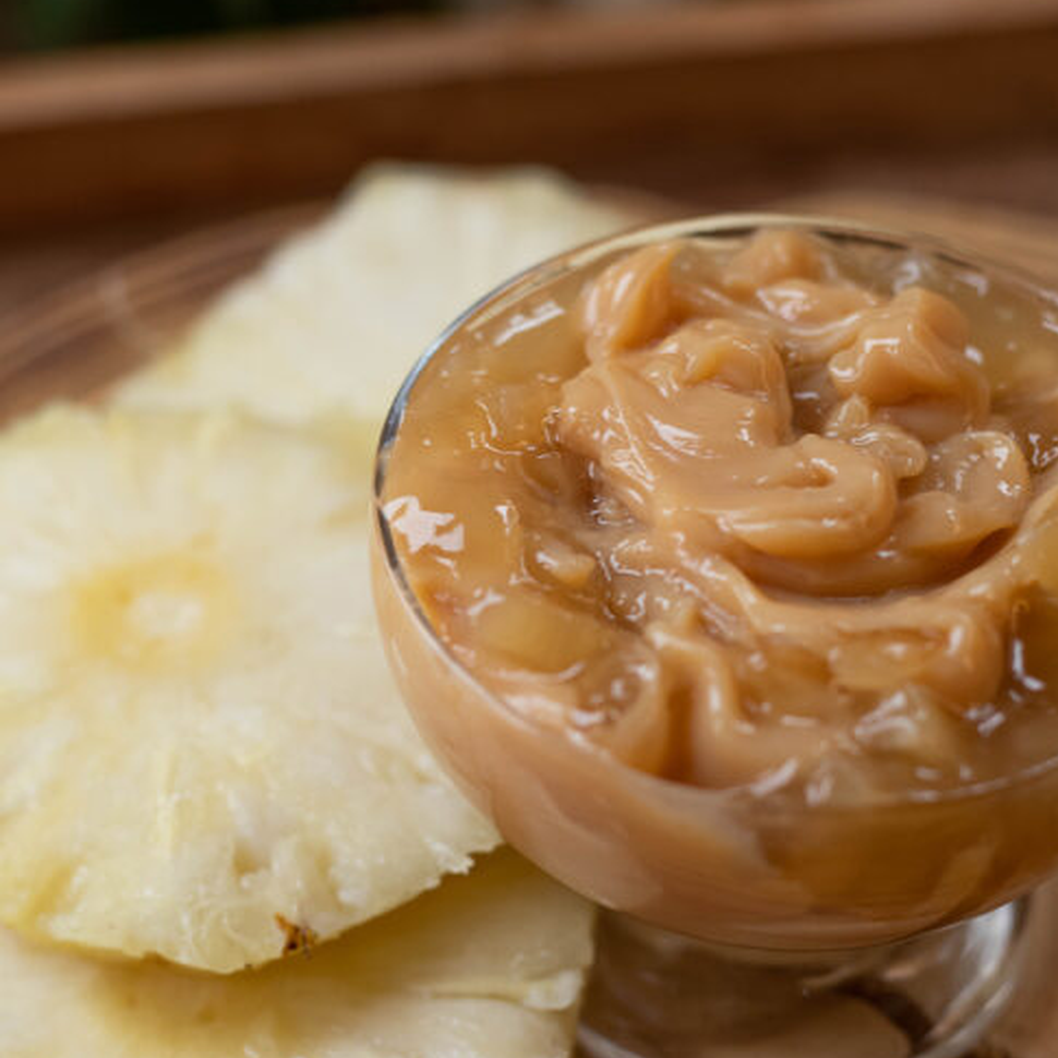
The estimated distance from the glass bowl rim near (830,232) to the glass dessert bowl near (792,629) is eight centimetres.
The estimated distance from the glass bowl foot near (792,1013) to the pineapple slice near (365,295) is thirteen centimetres.
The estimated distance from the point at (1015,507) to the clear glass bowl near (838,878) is four centimetres.
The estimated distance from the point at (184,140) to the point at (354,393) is ten centimetres.
